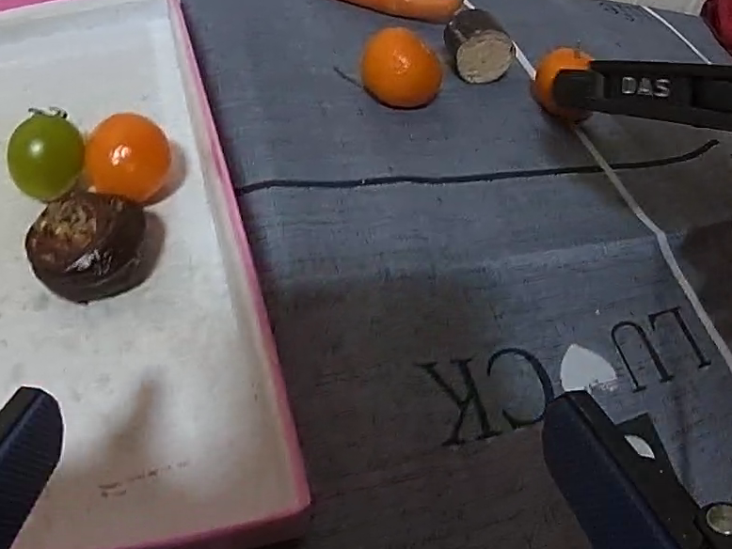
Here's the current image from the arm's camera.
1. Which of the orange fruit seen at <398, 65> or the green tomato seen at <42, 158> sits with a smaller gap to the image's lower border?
the green tomato
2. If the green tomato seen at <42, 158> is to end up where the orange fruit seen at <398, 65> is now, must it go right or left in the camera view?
right
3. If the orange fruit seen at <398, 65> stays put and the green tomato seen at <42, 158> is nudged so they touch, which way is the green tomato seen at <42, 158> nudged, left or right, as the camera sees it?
right
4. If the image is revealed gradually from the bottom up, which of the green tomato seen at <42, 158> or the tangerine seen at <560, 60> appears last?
the tangerine
